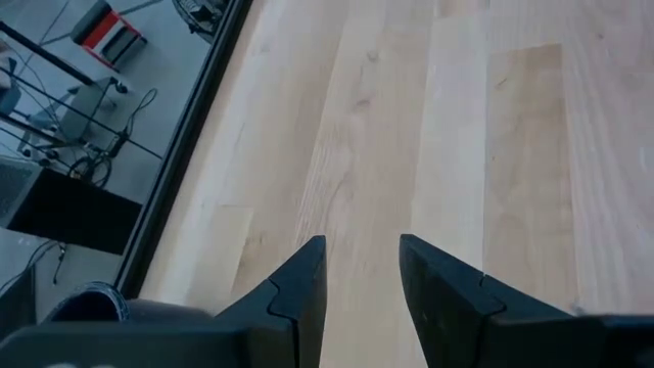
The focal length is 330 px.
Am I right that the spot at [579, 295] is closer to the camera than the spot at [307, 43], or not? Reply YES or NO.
YES
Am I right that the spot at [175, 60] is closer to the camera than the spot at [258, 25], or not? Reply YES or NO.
NO
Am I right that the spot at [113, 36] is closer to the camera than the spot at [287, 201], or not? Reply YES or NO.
NO
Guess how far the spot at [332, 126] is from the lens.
30.6 cm
